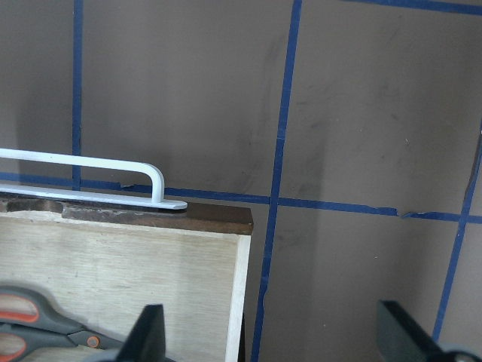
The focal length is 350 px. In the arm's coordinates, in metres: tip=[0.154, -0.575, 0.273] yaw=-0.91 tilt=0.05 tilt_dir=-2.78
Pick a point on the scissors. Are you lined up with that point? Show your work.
Scissors: pixel (32, 326)
Spot straight below the gripper: (256, 196)
Offset right in the picture ≈ -0.210 m
Offset up in the picture ≈ -0.095 m
Picture right, in the arm's axes = (cos(yaw), sin(yaw)) = (cos(-0.91), sin(-0.91)) = (0.614, -0.790)
Picture up, in the arm's axes = (-sin(yaw), cos(yaw)) = (0.790, 0.614)
Move = offset right × picture right + offset up × picture up = -0.210 × (0.614, -0.790) + (-0.095) × (0.790, 0.614) = (-0.204, 0.108) m
New position = tip + move = (0.154, -0.575) + (-0.204, 0.108) = (-0.050, -0.467) m
Length of the move = √((-0.204)² + 0.108²) = 0.231 m
Lined up (within 0.02 m)? 0.231 ≥ 0.02, so no
